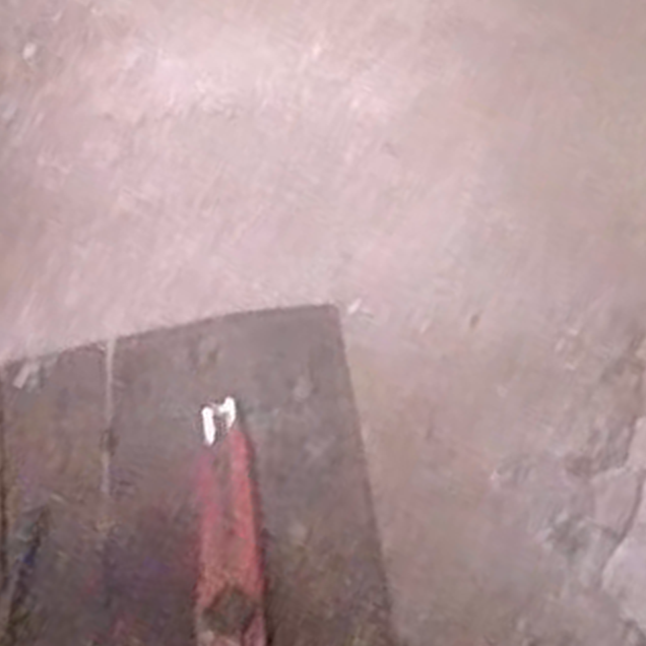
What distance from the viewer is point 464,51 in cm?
156.4

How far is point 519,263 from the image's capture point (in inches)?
54.24

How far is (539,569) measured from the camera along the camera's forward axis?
1.230 m

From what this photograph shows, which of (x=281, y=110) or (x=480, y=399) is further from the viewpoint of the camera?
(x=281, y=110)

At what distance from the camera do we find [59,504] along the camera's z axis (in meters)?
0.704

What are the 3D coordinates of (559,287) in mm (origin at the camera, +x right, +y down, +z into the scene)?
(231, -35, 1359)

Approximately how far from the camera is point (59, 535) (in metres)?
0.695

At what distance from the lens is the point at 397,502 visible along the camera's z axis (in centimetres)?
127.2

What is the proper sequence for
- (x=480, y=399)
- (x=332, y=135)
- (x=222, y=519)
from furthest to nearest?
1. (x=332, y=135)
2. (x=480, y=399)
3. (x=222, y=519)

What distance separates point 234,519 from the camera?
2.251 ft

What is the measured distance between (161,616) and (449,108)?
94.2cm

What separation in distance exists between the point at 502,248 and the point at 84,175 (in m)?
0.445

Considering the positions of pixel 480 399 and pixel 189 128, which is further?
pixel 189 128

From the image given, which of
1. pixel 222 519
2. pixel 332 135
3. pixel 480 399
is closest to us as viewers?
pixel 222 519

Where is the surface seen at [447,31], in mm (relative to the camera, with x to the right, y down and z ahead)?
(144, -336, 1587)

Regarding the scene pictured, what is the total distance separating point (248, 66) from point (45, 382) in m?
0.877

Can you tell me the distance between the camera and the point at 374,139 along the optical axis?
147.5cm

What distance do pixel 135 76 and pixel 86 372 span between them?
859 mm

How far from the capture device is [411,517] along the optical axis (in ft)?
4.153

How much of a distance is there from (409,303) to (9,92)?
0.521 metres

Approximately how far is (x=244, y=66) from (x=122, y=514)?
94.3 cm

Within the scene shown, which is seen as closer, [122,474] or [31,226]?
[122,474]

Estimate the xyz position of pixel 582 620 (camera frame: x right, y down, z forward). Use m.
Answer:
(0.220, 0.251, 1.202)
